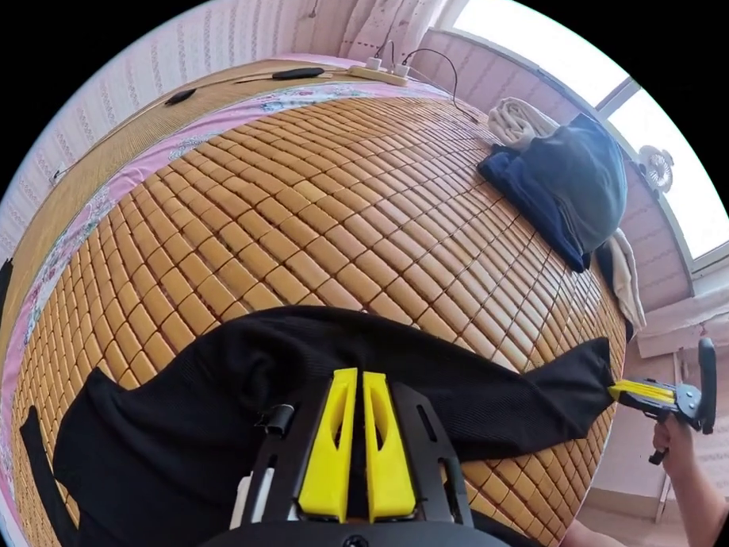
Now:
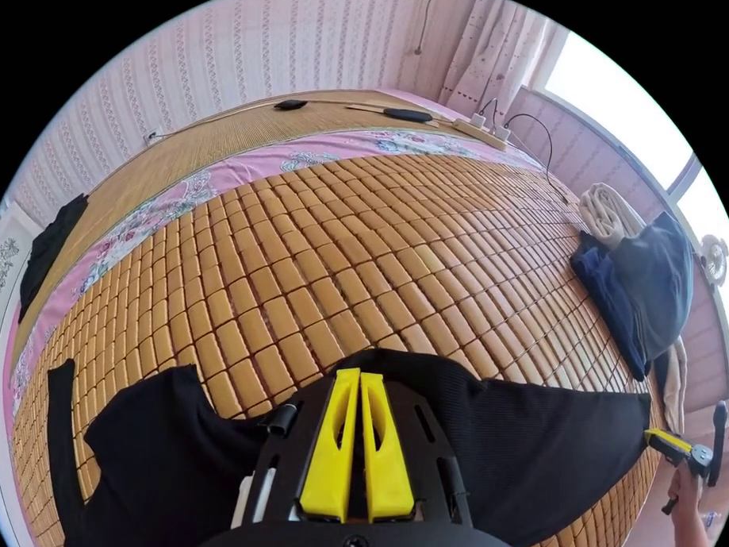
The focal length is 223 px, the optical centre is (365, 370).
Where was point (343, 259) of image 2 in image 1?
[228, 218]
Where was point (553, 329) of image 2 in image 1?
[460, 229]
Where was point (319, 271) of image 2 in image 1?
[205, 234]
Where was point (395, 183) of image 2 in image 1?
[276, 137]
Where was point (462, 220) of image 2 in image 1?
[347, 151]
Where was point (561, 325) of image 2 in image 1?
[470, 224]
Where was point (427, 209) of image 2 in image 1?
[308, 150]
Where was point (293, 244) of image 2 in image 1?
[182, 220]
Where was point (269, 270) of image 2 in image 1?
[163, 250]
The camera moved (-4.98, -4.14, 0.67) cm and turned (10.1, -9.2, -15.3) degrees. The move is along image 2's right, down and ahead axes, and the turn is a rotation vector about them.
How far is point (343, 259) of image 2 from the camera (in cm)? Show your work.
Match in image 1: (228, 218)
Lens distortion: too large to triangulate
Depth ≈ 21.5 cm
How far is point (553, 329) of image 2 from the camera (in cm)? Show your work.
Match in image 1: (460, 229)
Lens distortion: too large to triangulate
Depth ≈ 22.9 cm
